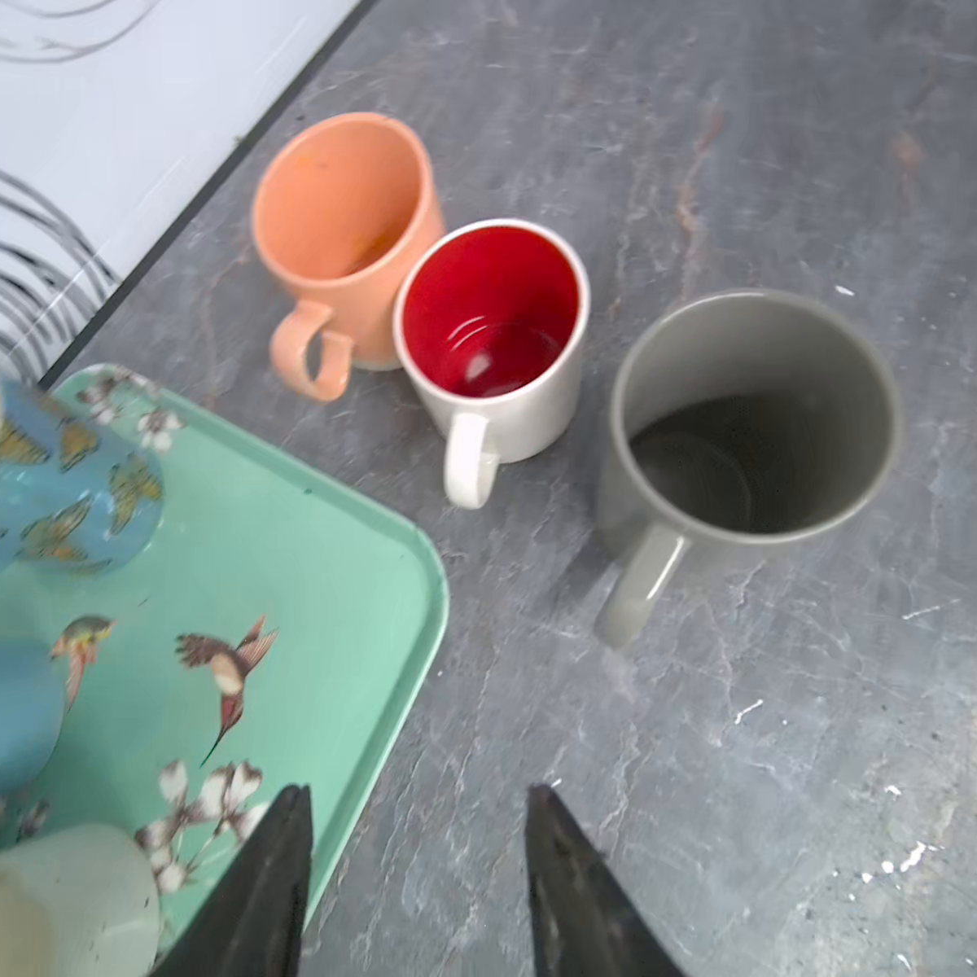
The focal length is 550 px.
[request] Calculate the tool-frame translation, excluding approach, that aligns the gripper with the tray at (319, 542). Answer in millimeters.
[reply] Left: 53 millimetres; down: 74 millimetres
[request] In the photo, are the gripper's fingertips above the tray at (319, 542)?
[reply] No
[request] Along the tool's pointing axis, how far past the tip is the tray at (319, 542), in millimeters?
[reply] 207 millimetres
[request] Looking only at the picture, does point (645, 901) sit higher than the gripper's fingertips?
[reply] No
